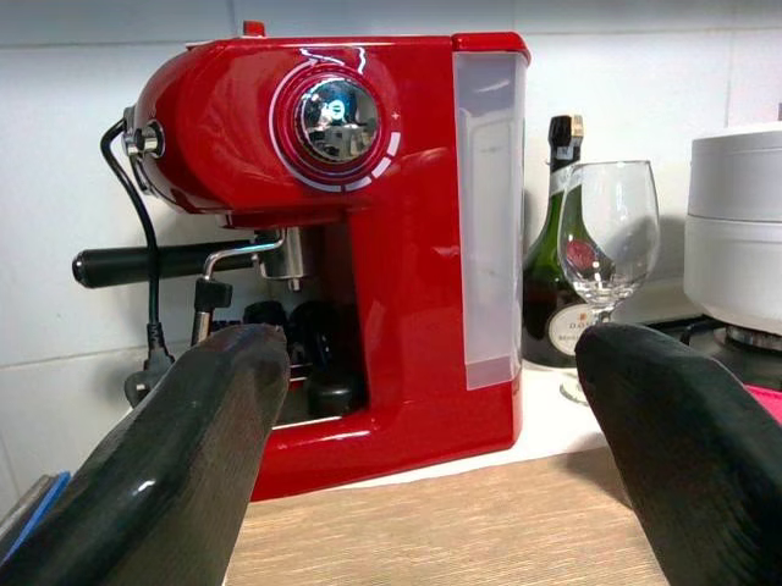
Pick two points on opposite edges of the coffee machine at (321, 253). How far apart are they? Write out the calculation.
Physical span ≈ 26.3 cm
Edge pixels: (316, 487), (326, 38)
Span in pixels = √((326 − 316)² + (487 − 38)²) = 449 px
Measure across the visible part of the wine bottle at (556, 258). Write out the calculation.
Physical span ≈ 23.3 cm
Edge pixels: (556, 116), (556, 366)
Span in pixels = 366 − 116 = 250 px
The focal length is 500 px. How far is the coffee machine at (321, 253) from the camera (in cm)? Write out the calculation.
Depth = focal length × physical span / span in pixels = 500 × 26.3 / 449 = 29.3 cm
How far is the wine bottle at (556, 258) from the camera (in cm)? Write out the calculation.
Depth = focal length × physical span / span in pixels = 500 × 23.3 / 250 = 46.6 cm
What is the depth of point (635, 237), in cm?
38.3
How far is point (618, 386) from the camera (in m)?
0.084
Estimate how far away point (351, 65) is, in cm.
26.2
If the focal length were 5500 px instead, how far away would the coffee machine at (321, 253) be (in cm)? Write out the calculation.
Depth = focal length × physical span / span in pixels = 5500 × 26.3 / 449 = 322.2 cm
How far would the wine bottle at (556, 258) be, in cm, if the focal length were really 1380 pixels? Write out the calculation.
Depth = focal length × physical span / span in pixels = 1380 × 23.3 / 250 = 128.6 cm
